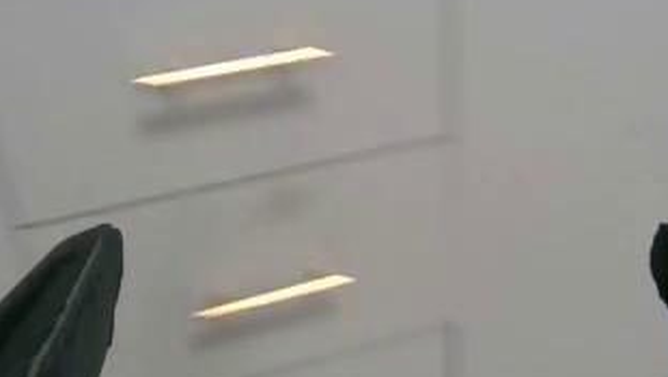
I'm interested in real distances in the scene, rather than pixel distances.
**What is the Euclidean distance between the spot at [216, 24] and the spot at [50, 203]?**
My estimate is 20.7cm.

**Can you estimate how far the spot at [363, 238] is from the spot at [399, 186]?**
Around 6.5cm, point to point.

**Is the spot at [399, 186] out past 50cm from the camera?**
Yep.

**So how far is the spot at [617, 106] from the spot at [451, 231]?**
Roughly 22.2cm.

